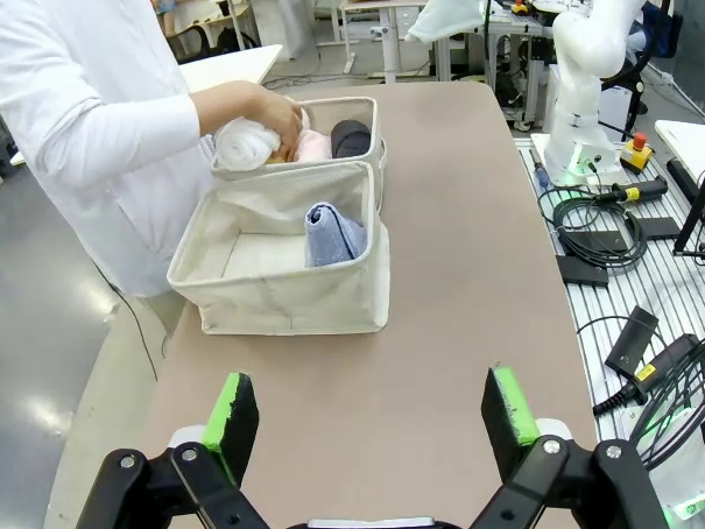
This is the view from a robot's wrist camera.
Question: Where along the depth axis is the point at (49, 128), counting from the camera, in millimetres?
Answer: 416 millimetres, roughly.

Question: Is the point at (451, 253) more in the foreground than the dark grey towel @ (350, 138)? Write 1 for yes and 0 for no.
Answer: 1

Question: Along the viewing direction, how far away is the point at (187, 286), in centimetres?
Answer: Around 51.8 centimetres.

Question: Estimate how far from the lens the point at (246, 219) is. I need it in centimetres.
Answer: It's about 70.2 centimetres away.

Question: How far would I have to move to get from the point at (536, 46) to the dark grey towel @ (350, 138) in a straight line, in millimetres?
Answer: Around 2086 millimetres.

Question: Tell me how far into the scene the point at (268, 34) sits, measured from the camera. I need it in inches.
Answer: It's roughly 145.3 inches from the lens.

